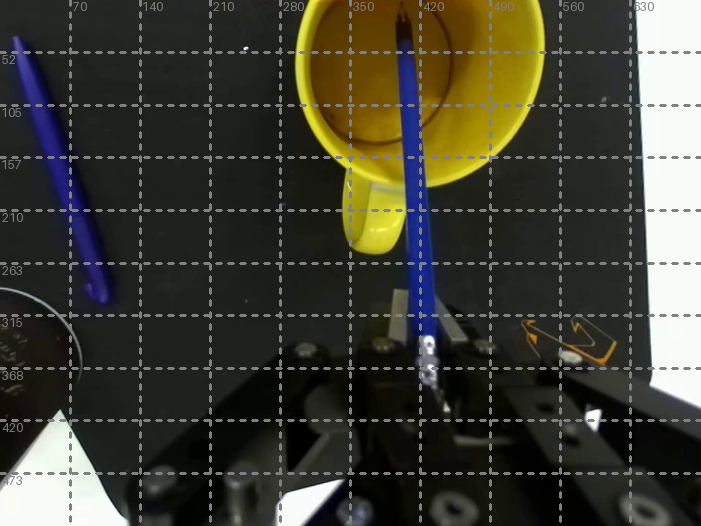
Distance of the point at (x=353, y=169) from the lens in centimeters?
17.3
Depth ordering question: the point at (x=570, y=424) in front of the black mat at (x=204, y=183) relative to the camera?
Yes
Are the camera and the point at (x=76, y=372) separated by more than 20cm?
Yes
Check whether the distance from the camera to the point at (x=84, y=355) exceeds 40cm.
No
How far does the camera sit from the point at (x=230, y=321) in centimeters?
29.3
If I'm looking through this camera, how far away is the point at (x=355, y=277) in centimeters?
29.2
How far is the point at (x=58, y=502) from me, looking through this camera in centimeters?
32.8
